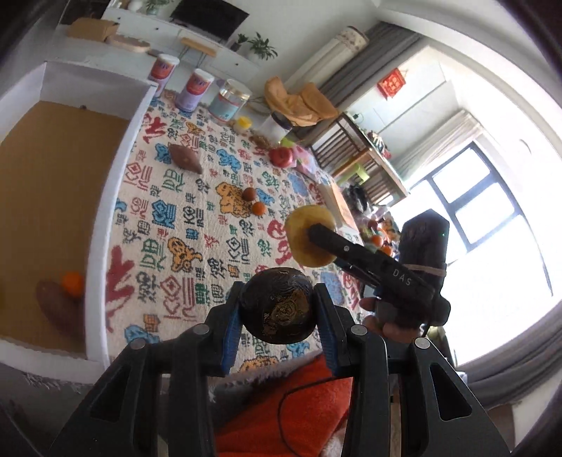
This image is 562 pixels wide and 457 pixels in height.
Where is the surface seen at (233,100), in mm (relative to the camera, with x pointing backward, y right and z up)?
(-522, -125, 372)

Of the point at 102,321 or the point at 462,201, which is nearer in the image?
the point at 102,321

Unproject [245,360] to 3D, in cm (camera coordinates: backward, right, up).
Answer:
(-28.2, -4.9, -19.1)

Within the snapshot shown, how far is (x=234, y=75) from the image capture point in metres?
2.204

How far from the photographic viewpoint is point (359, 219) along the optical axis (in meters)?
1.081

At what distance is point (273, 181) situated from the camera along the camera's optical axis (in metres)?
0.611

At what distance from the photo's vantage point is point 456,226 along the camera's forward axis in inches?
98.95

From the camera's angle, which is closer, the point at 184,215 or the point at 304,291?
the point at 304,291

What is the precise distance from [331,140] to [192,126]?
2221mm

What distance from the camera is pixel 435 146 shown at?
253.2 cm

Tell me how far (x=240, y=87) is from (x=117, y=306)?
61.2 cm

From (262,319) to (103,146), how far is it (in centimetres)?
40.9

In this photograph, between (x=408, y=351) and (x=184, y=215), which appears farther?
(x=184, y=215)

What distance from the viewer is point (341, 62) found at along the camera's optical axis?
2106mm

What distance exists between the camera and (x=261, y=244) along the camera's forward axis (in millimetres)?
442

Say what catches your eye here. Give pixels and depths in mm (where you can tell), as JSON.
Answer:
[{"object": "sweet potato", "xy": [58, 309]}, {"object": "white box", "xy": [105, 196], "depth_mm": 168}, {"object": "dark round fruit", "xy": [277, 306], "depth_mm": 97}, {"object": "orange-red cushion", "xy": [291, 404]}]

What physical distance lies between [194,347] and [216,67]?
297.4cm

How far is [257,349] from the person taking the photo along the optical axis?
0.307m
